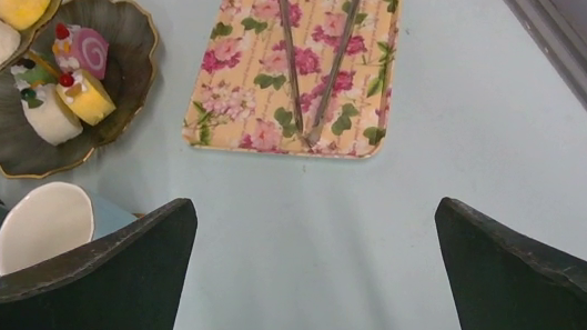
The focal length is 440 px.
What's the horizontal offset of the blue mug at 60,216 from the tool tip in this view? Left 0.203 m
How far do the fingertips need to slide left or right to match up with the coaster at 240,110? Left 0.081 m
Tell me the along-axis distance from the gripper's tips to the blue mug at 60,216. Roughly 0.100 m
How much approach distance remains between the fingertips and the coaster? Roughly 0.249 m
